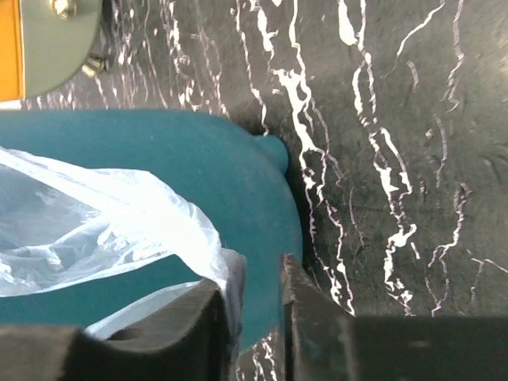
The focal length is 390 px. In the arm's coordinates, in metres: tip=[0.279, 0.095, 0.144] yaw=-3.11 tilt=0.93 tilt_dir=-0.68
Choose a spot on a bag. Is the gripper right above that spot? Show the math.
Bag: pixel (22, 223)
Spot straight below the gripper: (415, 197)
Error right in the picture ~ -0.090 m
Error up in the picture ~ 0.009 m, after correcting for the viewing angle (in raw pixels, the point is below the landing spot)
Picture right, in the arm's axes = (cos(yaw), sin(yaw)) = (cos(-3.11), sin(-3.11)) = (-1.000, -0.032)
Picture up, in the arm's axes = (-sin(yaw), cos(yaw)) = (0.032, -1.000)
Move = error right * picture right + error up * picture up = -0.090 * (-1.000, -0.032) + 0.009 * (0.032, -1.000) = (0.090, -0.006) m
Target = tip + move = (0.279, 0.095) + (0.090, -0.006) = (0.369, 0.089) m
Length of the move = sqrt(0.090**2 + (-0.006)**2) = 0.090 m
Lined up (within 0.02 m)? 0.090 >= 0.02, so no
